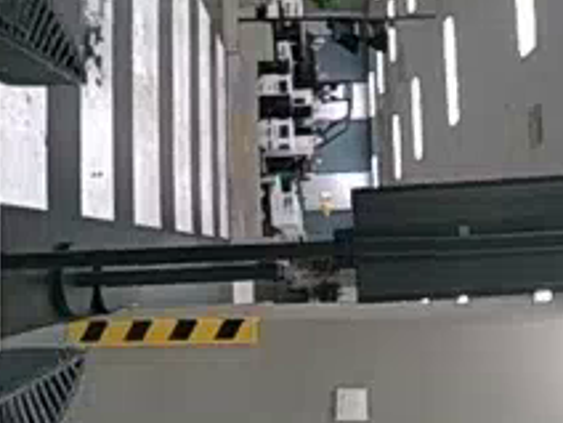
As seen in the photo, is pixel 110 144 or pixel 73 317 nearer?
pixel 73 317

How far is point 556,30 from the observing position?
12.708ft

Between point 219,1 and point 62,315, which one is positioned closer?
point 62,315

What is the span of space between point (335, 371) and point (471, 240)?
966mm

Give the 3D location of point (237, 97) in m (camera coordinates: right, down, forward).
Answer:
(-0.568, -1.482, 7.490)

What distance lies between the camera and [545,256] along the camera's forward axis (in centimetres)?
163.9

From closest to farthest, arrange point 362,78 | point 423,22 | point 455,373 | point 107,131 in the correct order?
point 455,373 < point 107,131 < point 423,22 < point 362,78

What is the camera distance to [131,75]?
3.362 meters

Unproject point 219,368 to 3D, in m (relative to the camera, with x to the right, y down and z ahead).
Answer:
(-0.254, 0.638, 2.344)

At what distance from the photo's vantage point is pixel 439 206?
5.491ft

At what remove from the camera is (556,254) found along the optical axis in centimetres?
163.3

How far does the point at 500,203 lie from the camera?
1662 mm

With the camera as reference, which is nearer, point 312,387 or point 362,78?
point 312,387

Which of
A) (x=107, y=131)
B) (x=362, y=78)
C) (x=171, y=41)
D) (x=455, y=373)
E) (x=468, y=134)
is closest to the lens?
(x=455, y=373)

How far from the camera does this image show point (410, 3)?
24.652 feet

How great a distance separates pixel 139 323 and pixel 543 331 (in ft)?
5.327

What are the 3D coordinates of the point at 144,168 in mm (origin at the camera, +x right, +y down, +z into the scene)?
(-848, -264, 3586)

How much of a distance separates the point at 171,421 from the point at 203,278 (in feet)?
1.946

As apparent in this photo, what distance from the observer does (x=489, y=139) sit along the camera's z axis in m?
5.362

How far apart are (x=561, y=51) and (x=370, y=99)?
15.996 ft

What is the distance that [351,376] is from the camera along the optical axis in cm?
230.2

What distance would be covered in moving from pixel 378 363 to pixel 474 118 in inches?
164.37

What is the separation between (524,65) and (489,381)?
305.6 cm
